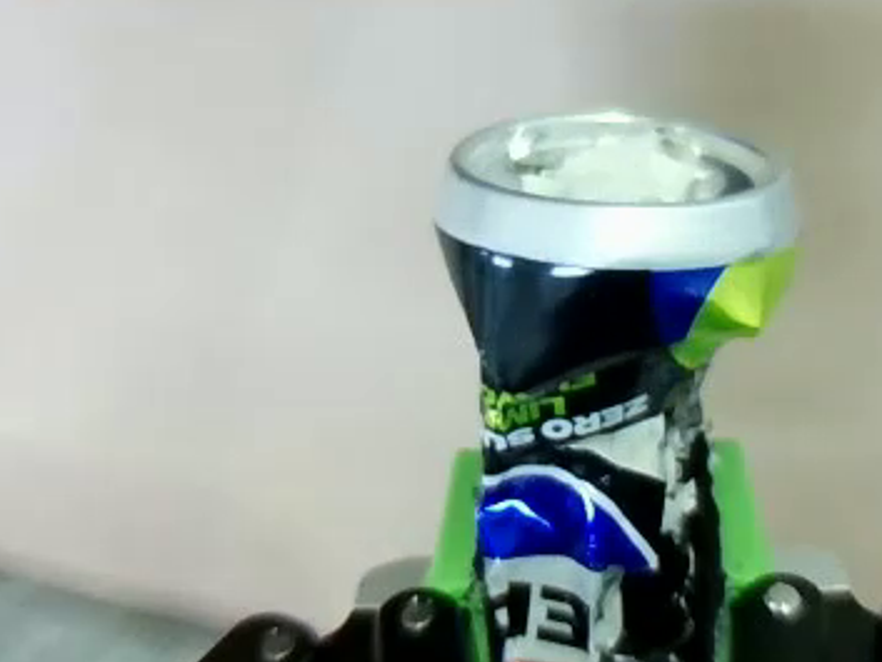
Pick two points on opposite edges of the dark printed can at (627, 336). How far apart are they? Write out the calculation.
Physical span: about 7.5 cm
Edge pixels: (606, 114), (659, 659)
Span in pixels = sqrt((659 - 606)^2 + (659 - 114)^2) = 548 px
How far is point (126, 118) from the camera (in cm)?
26.5
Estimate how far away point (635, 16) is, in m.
0.23
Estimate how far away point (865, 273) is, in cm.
23.8
